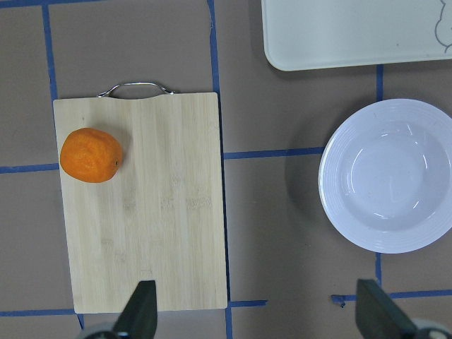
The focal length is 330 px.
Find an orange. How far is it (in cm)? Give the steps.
Position in the image: (90, 155)
Opposite edges: (83, 181), (100, 130)
Apparent size = √((100 - 83)² + (181 - 130)²) = 54 px
Real size ≈ 7.2 cm
Depth = focal length × real size / apparent size = 330 × 7.2 / 54 = 44.0 cm
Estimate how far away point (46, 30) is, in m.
0.47
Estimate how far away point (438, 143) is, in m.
0.48
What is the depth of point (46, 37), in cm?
46.9
